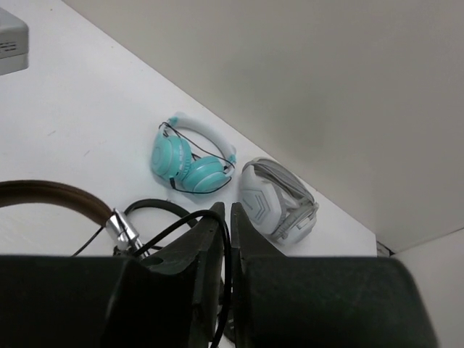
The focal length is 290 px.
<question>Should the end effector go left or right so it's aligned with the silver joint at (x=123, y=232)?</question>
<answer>left</answer>
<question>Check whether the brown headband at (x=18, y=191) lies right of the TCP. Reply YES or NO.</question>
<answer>NO</answer>
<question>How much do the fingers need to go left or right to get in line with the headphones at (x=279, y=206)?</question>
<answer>right: 8.3cm</answer>
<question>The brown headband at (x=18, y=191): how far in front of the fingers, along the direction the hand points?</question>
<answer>4.4cm</answer>
